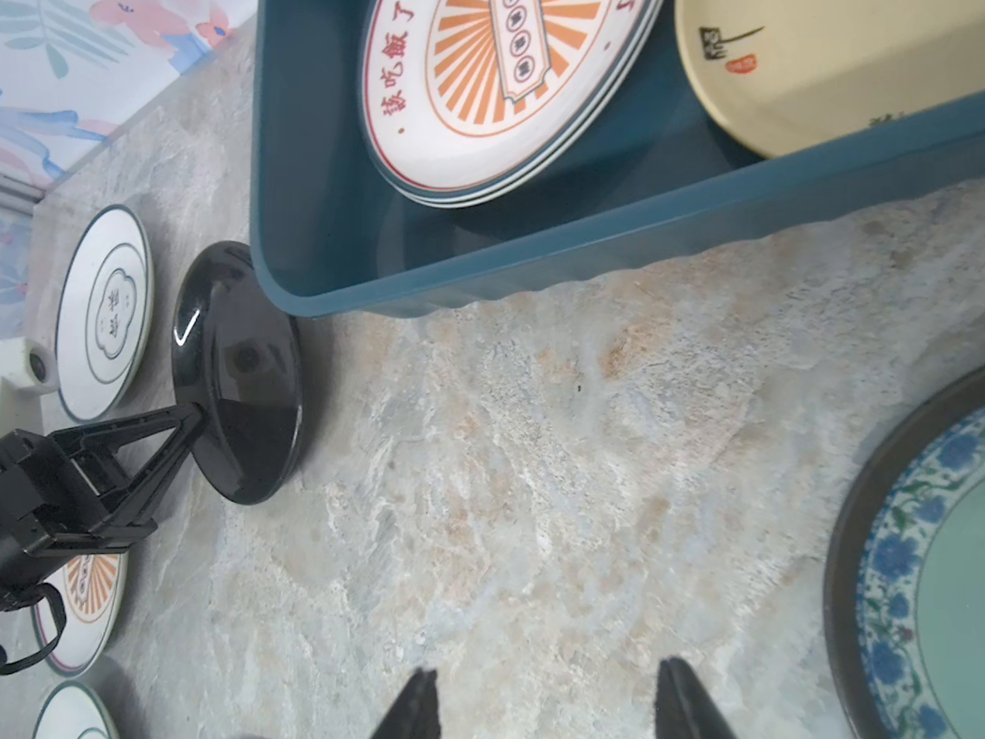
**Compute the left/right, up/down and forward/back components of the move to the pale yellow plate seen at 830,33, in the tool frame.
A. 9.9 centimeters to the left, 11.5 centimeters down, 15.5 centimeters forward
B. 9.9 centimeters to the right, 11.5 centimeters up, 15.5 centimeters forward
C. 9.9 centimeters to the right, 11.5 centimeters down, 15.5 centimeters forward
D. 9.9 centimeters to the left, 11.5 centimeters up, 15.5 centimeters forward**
B

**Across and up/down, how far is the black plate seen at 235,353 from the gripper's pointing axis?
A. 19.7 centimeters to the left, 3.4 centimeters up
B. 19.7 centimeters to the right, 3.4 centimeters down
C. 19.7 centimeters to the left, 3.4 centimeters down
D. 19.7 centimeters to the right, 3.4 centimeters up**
C

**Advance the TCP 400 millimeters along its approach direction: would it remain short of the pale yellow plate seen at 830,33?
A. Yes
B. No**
B

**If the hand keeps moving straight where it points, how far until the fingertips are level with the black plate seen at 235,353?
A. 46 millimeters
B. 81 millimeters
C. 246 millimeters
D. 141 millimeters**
C

